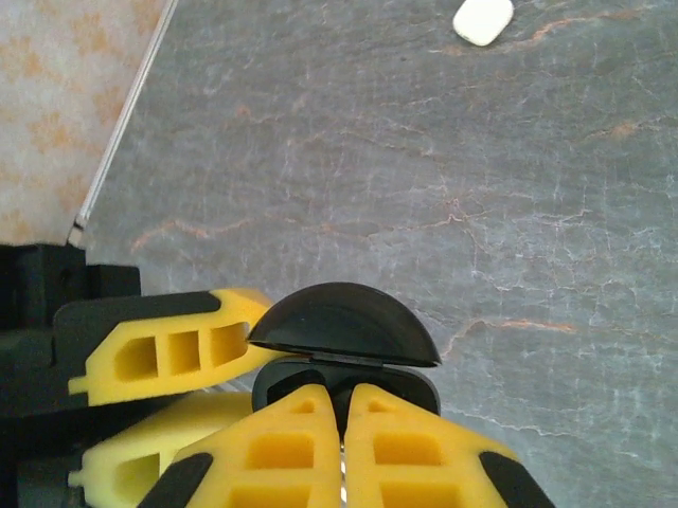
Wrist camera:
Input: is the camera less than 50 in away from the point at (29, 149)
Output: Yes
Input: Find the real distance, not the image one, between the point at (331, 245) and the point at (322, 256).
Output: Approx. 0.6 in
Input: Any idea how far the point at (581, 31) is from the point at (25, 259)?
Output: Approx. 16.7 in
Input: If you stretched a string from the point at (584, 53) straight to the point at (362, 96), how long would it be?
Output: Approx. 7.9 in
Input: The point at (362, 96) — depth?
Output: Approx. 16.7 in
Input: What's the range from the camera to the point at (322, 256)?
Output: Approx. 16.5 in
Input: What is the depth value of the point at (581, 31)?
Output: Approx. 13.9 in
